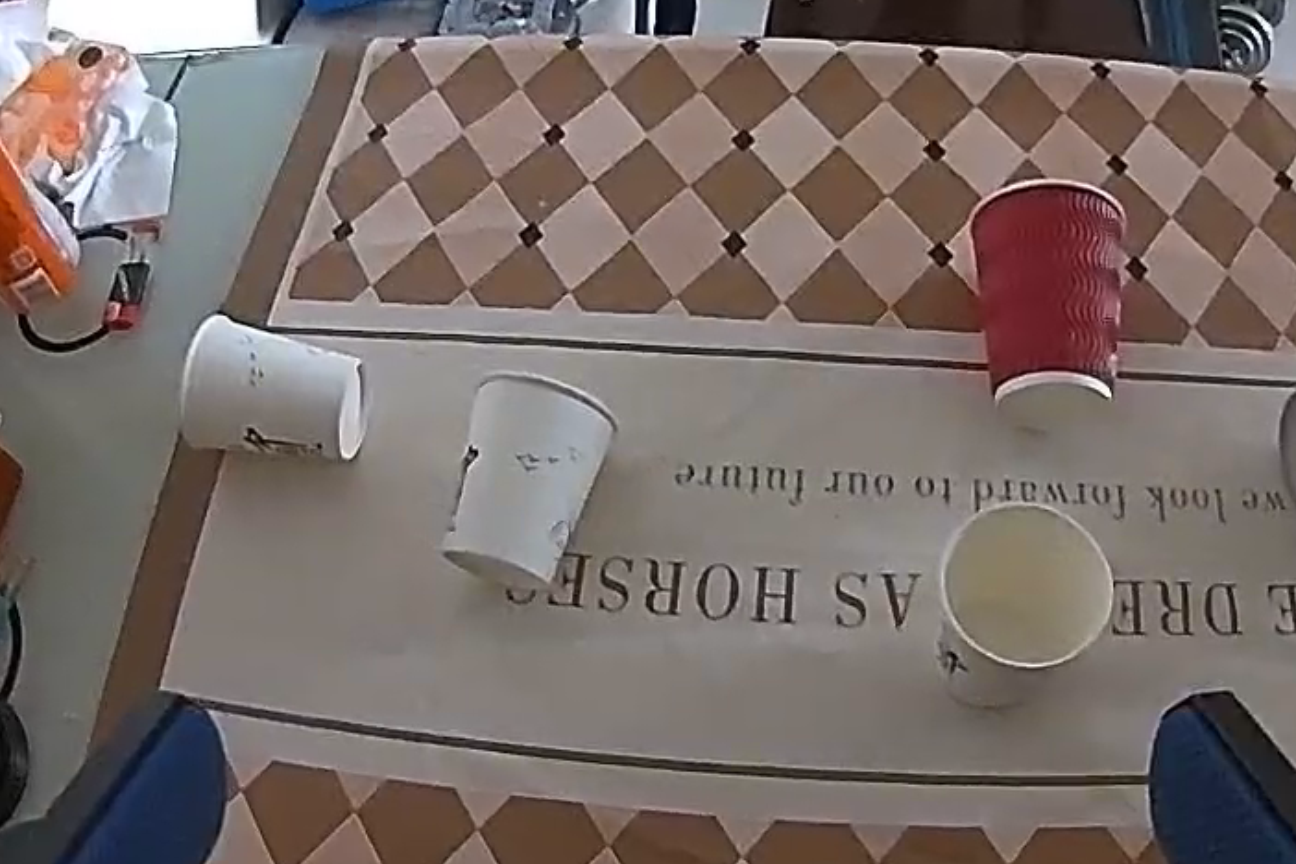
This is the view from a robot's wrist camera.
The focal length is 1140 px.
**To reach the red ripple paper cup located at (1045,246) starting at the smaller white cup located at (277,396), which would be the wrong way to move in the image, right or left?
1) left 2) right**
1)

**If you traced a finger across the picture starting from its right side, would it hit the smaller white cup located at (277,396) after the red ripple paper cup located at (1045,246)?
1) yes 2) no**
1)

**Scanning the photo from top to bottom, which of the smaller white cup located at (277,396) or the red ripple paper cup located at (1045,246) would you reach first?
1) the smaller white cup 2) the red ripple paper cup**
2)

